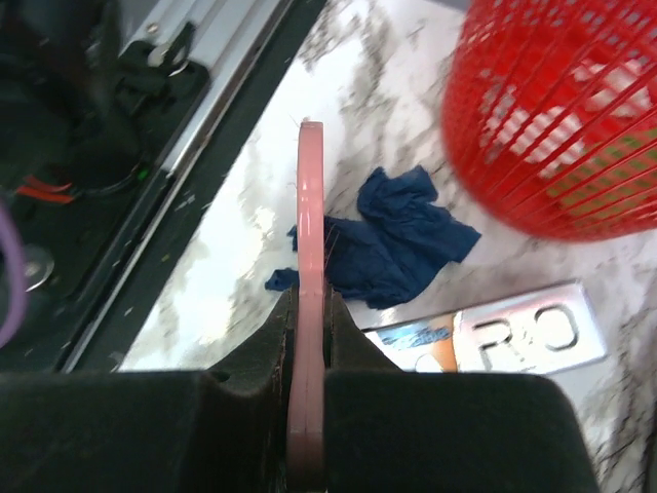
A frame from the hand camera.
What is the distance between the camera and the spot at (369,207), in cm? 27.1 cm
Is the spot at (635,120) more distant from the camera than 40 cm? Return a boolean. False
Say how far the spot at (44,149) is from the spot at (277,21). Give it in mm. 225 mm
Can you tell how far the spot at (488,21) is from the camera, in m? 0.193 m
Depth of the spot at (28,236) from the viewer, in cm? 27.0 cm
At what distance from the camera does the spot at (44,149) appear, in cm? 19.8 cm
